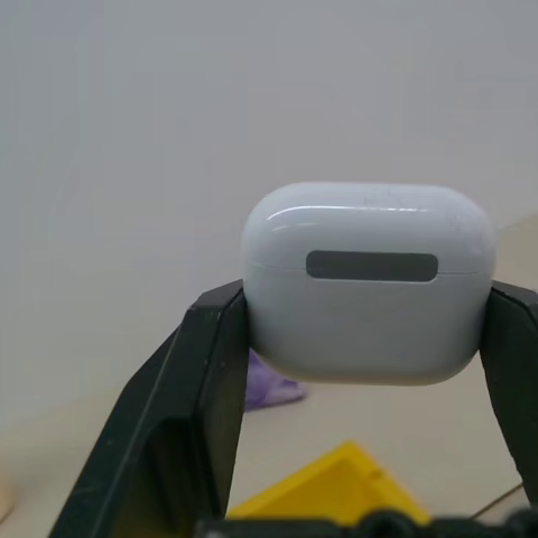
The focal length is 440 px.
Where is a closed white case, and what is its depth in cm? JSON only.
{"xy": [367, 281], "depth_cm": 8.4}
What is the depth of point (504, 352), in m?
0.081
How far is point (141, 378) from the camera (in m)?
0.065
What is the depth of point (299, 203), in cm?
8.4
